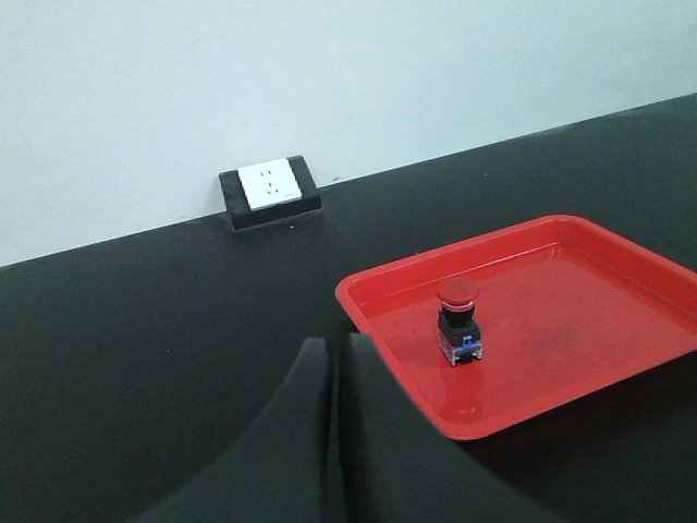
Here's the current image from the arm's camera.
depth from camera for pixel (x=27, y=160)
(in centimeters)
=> 79.1 cm
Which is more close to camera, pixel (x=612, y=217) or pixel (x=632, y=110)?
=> pixel (x=612, y=217)
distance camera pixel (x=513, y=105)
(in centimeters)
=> 102.6 cm
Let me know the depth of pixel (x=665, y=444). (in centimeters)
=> 40.5 cm
